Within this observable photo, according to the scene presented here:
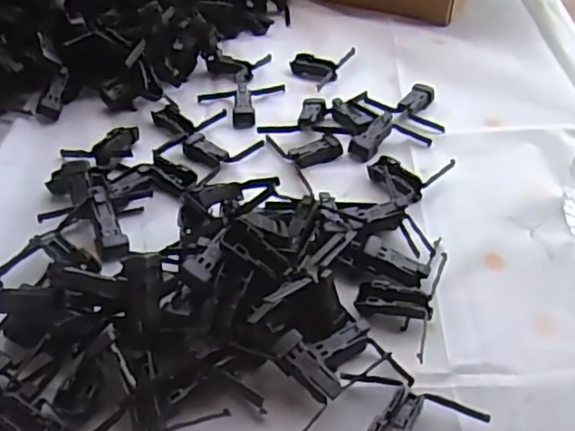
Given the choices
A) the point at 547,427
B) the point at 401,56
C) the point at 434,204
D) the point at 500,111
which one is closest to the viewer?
the point at 547,427

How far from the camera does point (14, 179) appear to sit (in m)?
0.499

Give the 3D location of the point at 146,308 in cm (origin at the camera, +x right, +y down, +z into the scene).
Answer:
(-8.3, 5.4, 36.3)

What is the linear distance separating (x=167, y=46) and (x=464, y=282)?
14.58 inches

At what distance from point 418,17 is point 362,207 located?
345 mm

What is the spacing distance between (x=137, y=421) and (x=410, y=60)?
445mm

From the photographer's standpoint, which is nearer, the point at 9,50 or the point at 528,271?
the point at 528,271

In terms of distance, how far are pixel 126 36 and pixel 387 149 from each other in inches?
10.47

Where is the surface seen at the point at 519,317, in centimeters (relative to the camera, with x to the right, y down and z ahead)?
(14.9, 6.5, 39.6)

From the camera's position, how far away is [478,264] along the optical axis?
1.414 ft

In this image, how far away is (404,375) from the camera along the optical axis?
14.34 inches

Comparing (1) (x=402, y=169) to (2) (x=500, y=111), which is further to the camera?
(2) (x=500, y=111)

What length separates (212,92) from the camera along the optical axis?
0.589 metres

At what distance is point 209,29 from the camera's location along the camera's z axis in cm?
58.5

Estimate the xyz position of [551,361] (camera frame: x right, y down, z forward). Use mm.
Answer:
(158, 87, 369)

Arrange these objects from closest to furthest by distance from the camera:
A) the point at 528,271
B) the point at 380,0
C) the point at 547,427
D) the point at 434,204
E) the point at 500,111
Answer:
1. the point at 547,427
2. the point at 528,271
3. the point at 434,204
4. the point at 500,111
5. the point at 380,0

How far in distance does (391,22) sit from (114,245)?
413mm

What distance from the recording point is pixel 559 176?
489 millimetres

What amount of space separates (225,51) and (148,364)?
1.326 feet

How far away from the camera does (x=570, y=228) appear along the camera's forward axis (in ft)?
1.496

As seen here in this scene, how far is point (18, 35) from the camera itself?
0.563m

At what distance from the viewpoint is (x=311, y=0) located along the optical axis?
0.725 metres

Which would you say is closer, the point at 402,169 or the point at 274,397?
the point at 274,397
